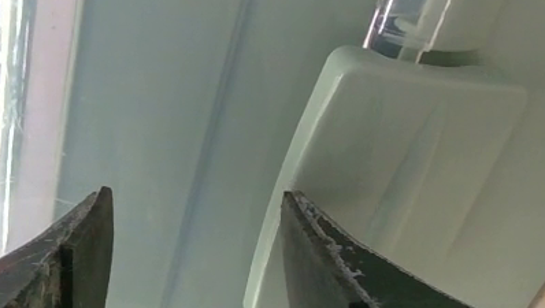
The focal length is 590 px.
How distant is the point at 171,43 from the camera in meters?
0.155

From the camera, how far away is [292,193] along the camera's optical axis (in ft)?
0.464

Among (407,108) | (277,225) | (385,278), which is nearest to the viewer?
(385,278)

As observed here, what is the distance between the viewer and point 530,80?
6.36 inches

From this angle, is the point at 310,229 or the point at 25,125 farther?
the point at 25,125

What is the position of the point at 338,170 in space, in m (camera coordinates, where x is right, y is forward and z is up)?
(0.016, 0.147, -0.004)

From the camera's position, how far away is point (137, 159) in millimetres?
173

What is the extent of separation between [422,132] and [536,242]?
0.305 feet

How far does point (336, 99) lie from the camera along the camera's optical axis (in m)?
0.136

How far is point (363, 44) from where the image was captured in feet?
0.504

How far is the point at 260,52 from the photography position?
0.520 feet

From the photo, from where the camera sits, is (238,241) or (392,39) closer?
(392,39)

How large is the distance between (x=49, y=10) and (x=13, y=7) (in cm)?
1.1

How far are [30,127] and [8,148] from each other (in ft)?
0.035

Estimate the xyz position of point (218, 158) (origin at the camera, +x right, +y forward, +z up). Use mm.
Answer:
(-16, 174, -1)

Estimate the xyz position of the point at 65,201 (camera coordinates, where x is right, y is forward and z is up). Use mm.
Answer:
(-64, 178, -15)

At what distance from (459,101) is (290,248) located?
5.3 cm

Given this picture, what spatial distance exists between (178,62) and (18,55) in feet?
0.142

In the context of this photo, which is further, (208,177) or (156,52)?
(208,177)

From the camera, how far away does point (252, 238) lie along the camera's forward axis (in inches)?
7.41

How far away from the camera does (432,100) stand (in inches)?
5.58

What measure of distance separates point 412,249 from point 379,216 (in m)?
0.017

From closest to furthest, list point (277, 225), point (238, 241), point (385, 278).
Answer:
1. point (385, 278)
2. point (277, 225)
3. point (238, 241)
